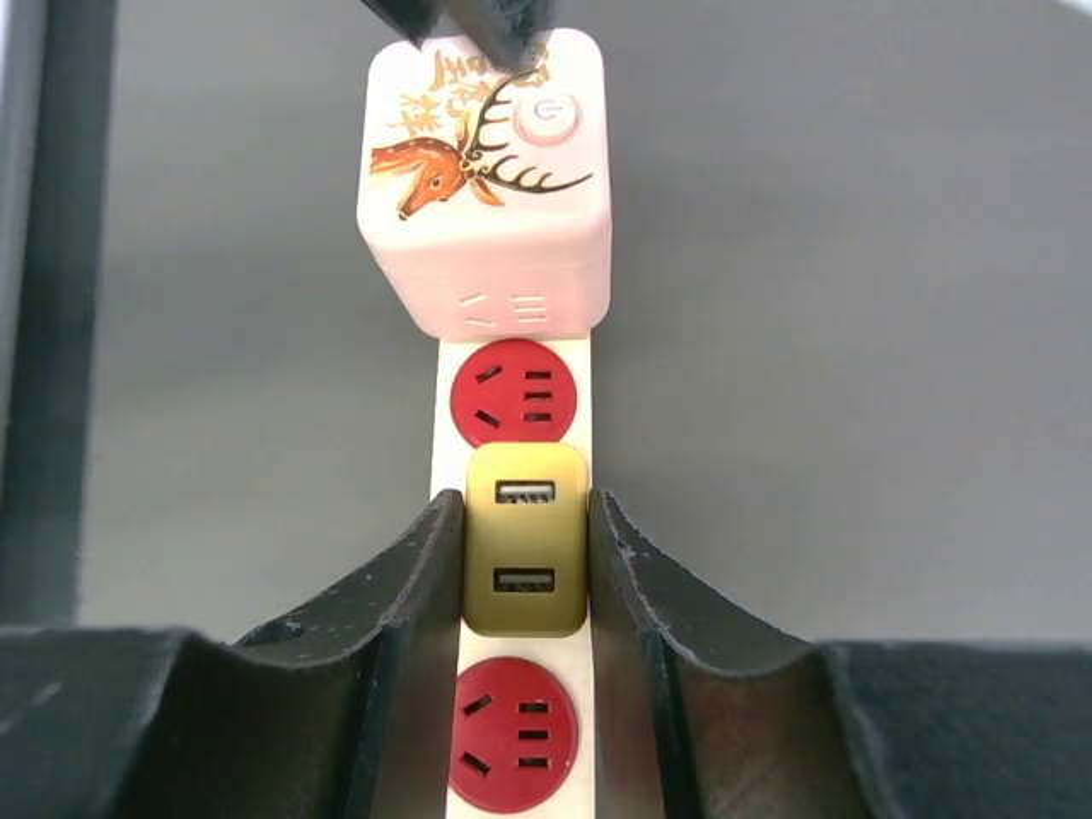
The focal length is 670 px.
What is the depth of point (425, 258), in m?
0.152
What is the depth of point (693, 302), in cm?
24.2
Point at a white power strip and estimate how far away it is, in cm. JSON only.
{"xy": [563, 656], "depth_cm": 17.3}
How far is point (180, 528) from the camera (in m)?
0.212
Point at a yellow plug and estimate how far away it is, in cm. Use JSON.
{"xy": [524, 558], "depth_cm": 13.9}
